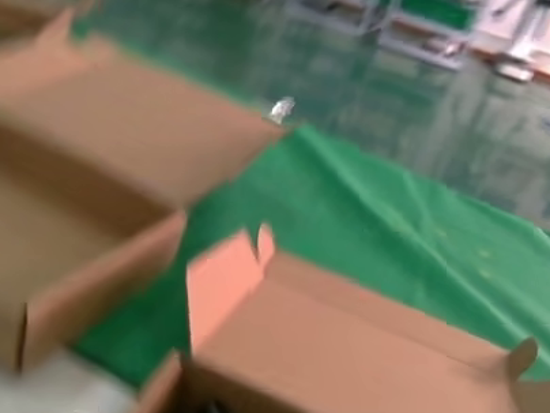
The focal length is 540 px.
The estimated depth of the surface at [434, 337] from the camera is 48.7 cm.
The estimated depth of the surface at [486, 160] from the camera is 310.2 cm.
The estimated depth of the surface at [370, 225] from the camera is 63.7 cm.
